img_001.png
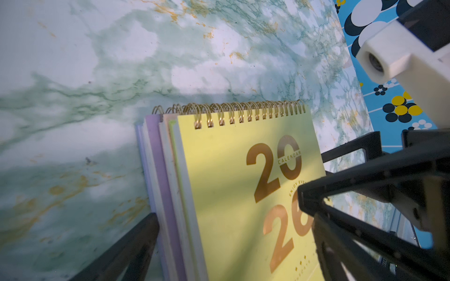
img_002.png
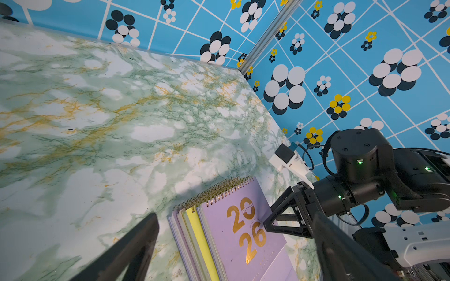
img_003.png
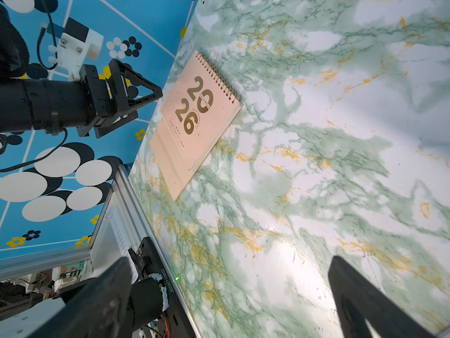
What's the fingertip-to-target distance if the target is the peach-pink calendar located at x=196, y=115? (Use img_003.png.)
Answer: about 273 millimeters
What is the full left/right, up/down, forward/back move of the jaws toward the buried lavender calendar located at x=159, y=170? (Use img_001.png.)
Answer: left by 46 millimeters, up by 23 millimeters, forward by 15 millimeters
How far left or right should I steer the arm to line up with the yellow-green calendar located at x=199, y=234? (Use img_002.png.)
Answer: left by 50 millimeters
